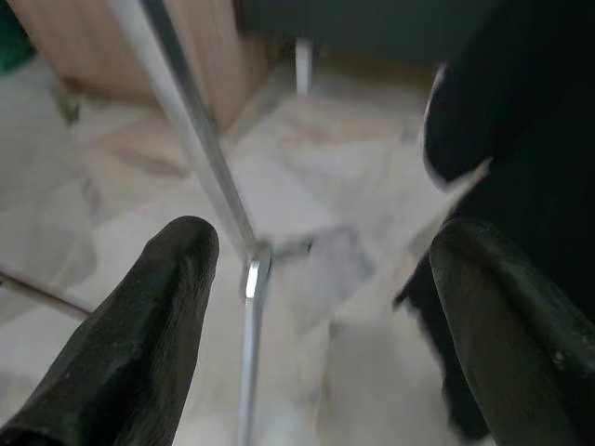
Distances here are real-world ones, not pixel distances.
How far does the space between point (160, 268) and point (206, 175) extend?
194mm

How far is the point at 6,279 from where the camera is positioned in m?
0.653

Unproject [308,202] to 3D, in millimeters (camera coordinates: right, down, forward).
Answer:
(26, -60, 920)

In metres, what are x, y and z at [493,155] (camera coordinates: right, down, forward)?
(0.179, -0.065, 0.336)

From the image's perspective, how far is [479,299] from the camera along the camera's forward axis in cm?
7.9

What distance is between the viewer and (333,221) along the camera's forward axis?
2.917 feet

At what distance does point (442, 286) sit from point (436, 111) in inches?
13.19

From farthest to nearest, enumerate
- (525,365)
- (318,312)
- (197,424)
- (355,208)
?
(355,208) → (318,312) → (197,424) → (525,365)

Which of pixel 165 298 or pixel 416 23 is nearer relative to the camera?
pixel 165 298

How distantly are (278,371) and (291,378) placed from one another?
0.092 feet

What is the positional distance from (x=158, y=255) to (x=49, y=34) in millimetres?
1183

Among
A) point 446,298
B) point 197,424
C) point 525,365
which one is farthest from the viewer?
point 197,424

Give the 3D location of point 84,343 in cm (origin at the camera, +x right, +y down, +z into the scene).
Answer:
(-3.3, 1.8, 5.8)

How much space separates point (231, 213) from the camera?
12.31 inches

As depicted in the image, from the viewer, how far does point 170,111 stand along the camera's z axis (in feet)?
0.671

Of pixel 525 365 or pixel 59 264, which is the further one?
pixel 59 264

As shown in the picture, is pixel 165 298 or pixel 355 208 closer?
pixel 165 298

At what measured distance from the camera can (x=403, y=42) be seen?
84.9 cm

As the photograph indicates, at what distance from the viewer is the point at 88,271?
2.650ft

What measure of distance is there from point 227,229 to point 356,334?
0.499 meters

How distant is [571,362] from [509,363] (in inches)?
0.53

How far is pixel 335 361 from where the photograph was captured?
710 millimetres

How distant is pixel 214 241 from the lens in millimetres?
103
